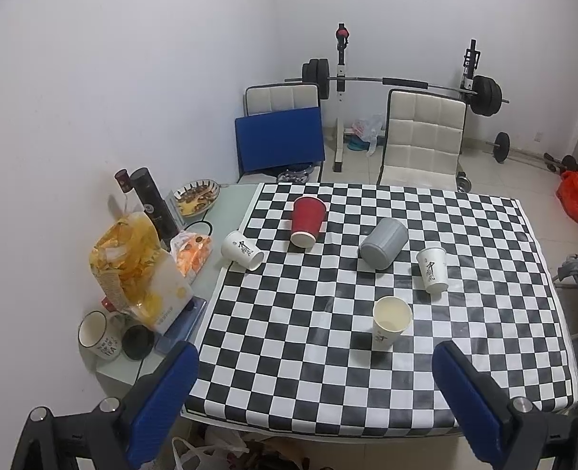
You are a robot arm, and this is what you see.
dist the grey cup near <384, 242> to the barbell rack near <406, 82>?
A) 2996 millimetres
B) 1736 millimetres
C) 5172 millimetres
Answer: B
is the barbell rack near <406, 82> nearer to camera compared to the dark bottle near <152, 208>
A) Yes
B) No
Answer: B
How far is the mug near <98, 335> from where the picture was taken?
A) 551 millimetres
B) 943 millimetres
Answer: A
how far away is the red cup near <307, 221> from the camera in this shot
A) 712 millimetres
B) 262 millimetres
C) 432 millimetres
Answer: A
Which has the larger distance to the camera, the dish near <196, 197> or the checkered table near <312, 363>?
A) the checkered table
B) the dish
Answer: B
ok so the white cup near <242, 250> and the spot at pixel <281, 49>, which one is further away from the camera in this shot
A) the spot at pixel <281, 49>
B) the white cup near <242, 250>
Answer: A
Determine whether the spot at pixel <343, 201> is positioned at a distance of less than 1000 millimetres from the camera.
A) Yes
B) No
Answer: A
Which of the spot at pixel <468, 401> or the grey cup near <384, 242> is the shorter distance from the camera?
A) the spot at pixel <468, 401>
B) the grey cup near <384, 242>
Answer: A
